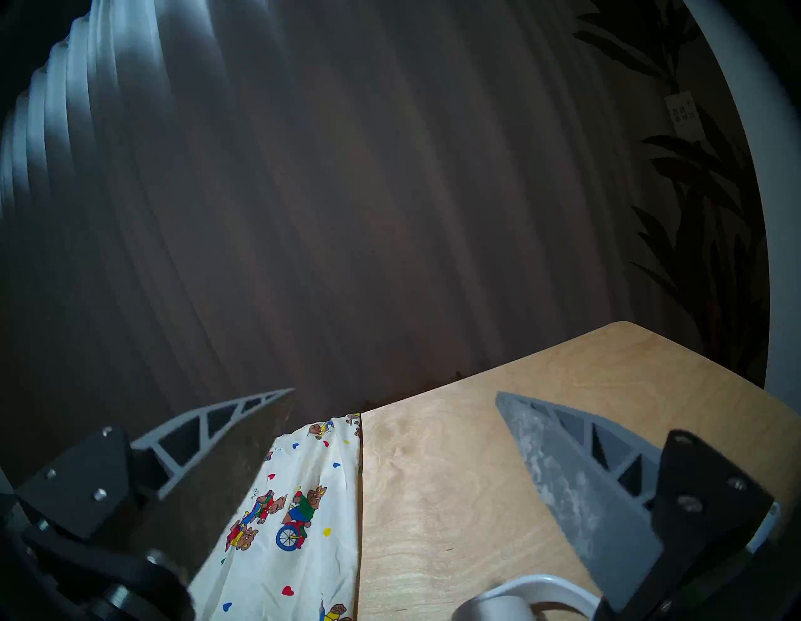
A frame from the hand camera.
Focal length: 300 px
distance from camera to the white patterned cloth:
9 inches
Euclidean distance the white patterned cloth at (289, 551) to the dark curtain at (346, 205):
35 inches
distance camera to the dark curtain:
38 inches
